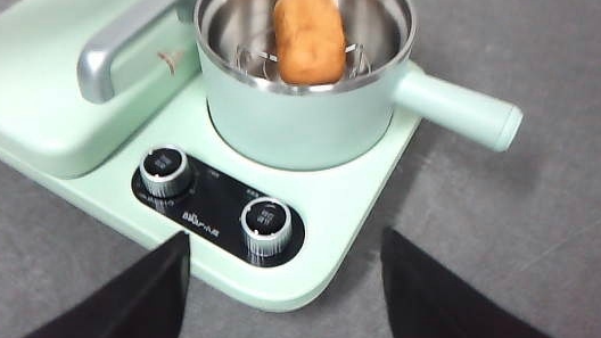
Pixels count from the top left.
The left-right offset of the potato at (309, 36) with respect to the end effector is 17 millimetres right.
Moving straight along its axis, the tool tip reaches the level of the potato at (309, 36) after 250 millimetres.
